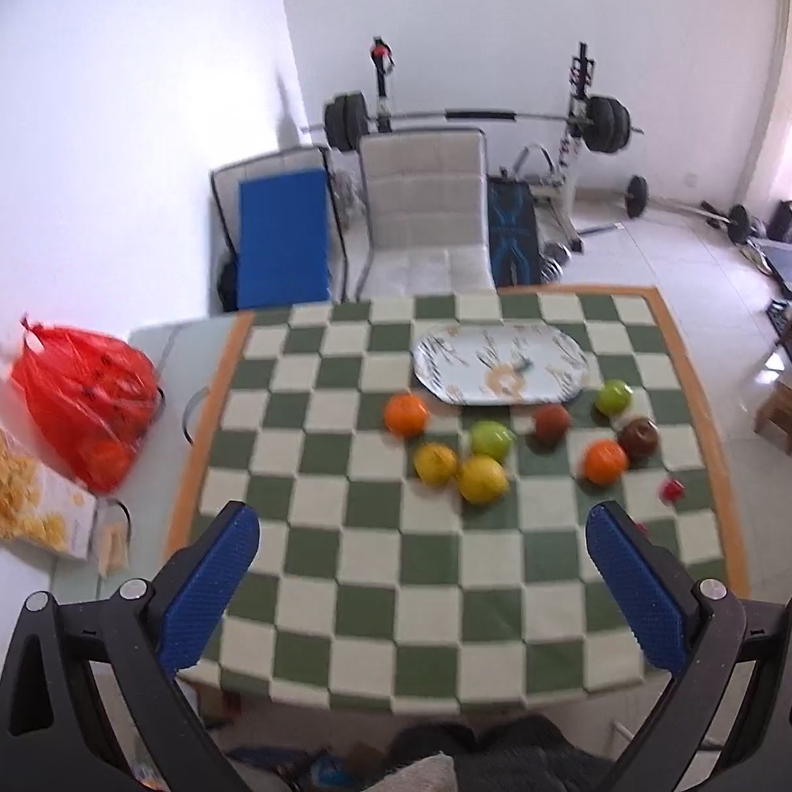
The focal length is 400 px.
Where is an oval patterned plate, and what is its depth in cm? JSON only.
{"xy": [466, 363], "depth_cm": 62.2}
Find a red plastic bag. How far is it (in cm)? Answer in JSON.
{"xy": [89, 389], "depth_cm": 49.9}
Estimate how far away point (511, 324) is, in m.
0.662
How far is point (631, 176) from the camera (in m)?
2.043
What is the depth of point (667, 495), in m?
0.474
